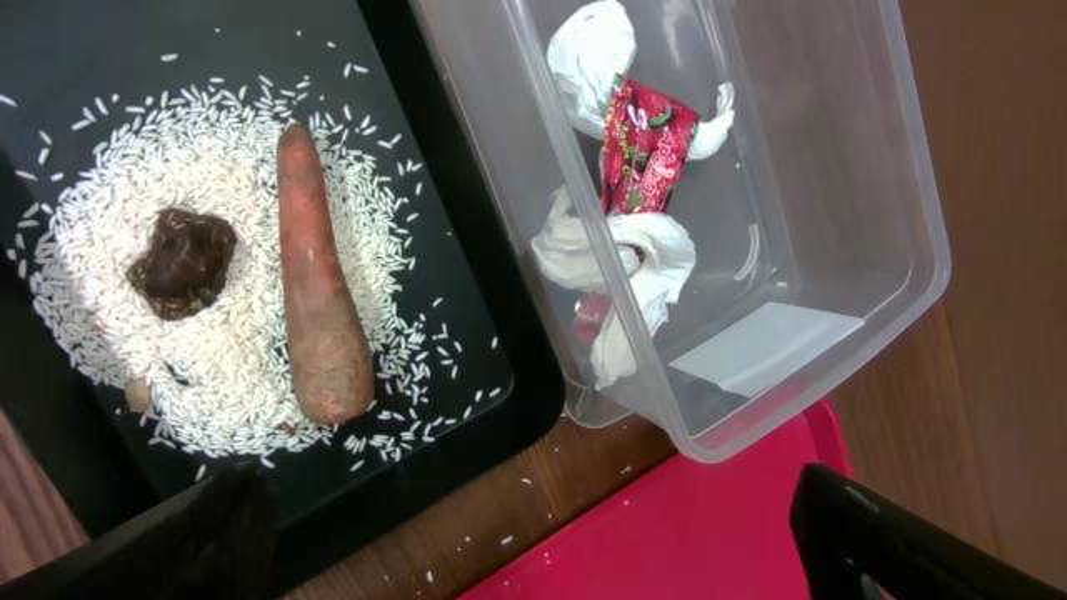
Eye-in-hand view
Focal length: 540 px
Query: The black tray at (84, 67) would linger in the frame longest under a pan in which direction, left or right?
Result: left
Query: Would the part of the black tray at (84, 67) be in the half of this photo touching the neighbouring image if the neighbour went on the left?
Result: yes
